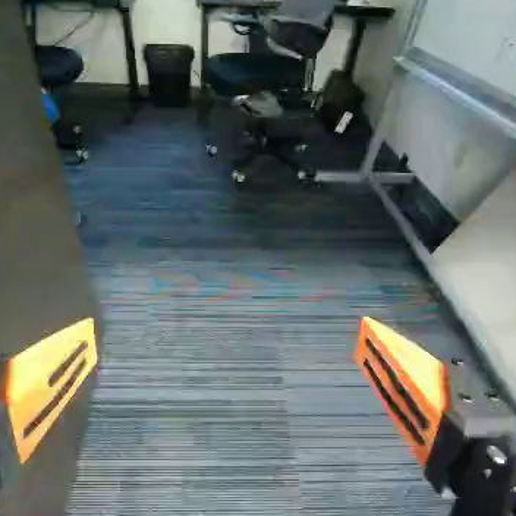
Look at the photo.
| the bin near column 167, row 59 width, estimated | 1 foot |
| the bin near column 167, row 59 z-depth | 8 feet |
